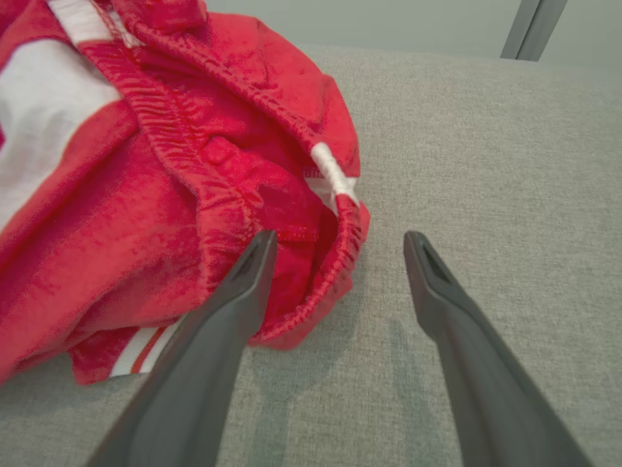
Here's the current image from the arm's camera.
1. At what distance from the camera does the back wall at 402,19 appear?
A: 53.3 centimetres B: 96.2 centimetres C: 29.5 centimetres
A: 53.3 centimetres
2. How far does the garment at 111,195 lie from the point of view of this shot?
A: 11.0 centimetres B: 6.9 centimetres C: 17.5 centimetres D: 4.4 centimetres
A: 11.0 centimetres
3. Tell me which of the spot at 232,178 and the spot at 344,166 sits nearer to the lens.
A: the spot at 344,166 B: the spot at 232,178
B: the spot at 232,178
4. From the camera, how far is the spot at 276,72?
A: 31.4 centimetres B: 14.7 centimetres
B: 14.7 centimetres
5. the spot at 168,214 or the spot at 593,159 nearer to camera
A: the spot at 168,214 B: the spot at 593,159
A: the spot at 168,214
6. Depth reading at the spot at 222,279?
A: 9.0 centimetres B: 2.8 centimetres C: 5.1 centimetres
A: 9.0 centimetres
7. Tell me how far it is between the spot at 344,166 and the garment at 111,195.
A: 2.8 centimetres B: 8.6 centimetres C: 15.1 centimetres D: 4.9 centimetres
B: 8.6 centimetres
